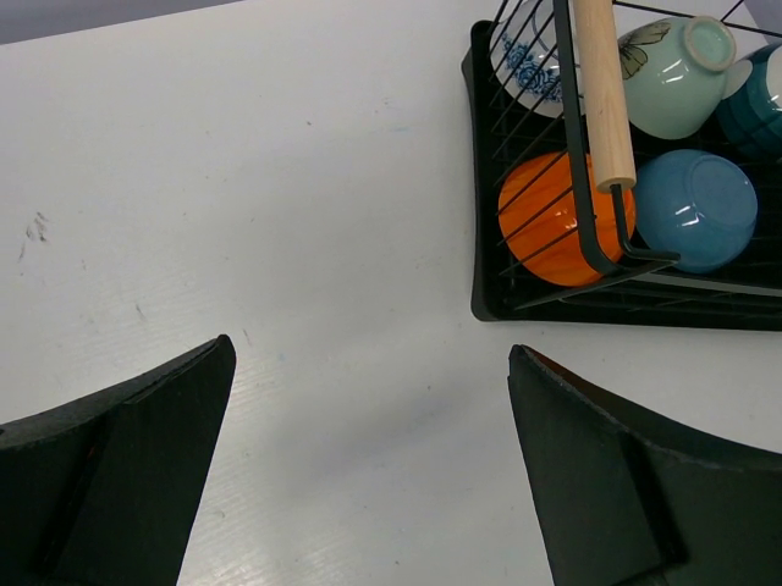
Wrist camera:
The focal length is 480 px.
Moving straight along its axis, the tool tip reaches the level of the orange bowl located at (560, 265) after 17.9 cm.
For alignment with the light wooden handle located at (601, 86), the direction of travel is right.
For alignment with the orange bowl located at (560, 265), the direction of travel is right.
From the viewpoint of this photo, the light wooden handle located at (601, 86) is 23.2 cm away.
